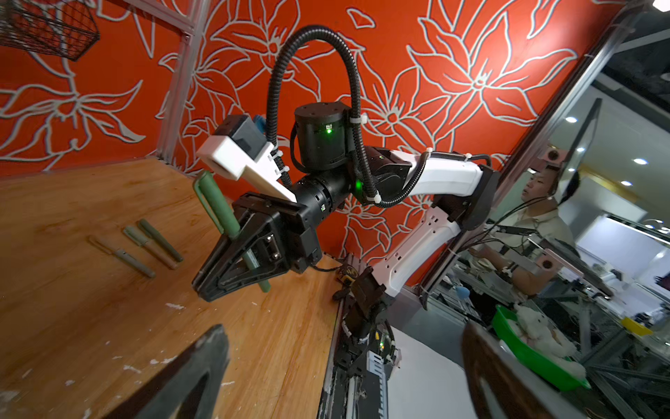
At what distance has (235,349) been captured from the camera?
397mm

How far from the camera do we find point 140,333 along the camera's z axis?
0.351 metres

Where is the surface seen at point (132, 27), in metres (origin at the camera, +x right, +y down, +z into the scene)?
(-0.494, -0.389, 0.558)

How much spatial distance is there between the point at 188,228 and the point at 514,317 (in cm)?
148.7

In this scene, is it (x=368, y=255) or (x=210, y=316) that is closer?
(x=210, y=316)

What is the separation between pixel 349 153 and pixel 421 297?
28.79 inches

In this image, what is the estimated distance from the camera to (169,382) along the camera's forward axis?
0.067 meters

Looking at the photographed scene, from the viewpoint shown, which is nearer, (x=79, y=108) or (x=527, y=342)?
(x=79, y=108)

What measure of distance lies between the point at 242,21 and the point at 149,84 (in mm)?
311

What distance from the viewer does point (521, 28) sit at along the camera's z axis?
1.948 ft

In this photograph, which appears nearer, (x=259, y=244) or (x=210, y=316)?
(x=259, y=244)

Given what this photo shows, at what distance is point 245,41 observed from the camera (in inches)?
27.45

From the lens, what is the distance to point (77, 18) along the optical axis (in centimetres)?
44.8

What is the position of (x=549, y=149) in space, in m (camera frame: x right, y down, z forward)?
(0.570, -0.134, 0.636)

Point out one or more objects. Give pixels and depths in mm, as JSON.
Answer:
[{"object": "green pen", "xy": [252, 263], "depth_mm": 222}]

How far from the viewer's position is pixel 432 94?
0.668 meters

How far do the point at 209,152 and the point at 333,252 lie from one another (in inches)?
28.39

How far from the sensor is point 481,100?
2.150ft
